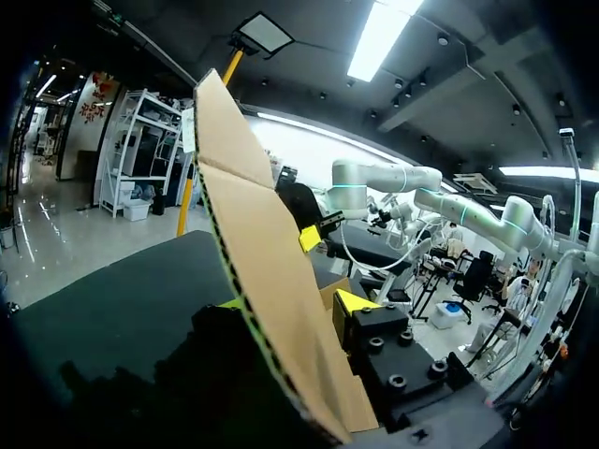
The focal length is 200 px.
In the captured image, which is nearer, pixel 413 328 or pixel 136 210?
pixel 413 328

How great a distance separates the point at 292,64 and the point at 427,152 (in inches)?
154.36

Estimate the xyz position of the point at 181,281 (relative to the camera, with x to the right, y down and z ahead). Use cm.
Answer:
(-27.4, 14.1, 37.6)

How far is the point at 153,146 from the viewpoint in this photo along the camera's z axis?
7.539 feet

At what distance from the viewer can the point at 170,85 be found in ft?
9.733

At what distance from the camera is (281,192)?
36.2cm

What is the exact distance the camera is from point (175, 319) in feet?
0.862

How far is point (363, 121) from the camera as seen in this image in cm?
423.0

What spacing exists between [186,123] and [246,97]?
174.22 inches

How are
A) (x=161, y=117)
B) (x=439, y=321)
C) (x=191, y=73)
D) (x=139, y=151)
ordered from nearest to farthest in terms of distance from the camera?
(x=439, y=321)
(x=139, y=151)
(x=161, y=117)
(x=191, y=73)

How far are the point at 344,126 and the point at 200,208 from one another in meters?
3.823

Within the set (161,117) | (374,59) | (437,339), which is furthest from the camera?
(161,117)

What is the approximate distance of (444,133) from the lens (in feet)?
10.857

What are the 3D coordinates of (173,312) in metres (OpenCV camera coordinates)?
(-0.232, 0.171, 0.275)

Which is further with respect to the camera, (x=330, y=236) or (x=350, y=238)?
(x=350, y=238)

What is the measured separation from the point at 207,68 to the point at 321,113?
287.2cm

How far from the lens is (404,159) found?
4.407 m

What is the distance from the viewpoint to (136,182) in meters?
2.176

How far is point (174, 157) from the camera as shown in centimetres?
292.7

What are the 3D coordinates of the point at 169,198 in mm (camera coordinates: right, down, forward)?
(-2533, -398, 3197)

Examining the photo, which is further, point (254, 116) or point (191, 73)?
point (254, 116)

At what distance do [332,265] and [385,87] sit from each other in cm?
344.3

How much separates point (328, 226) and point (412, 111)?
3.594 metres
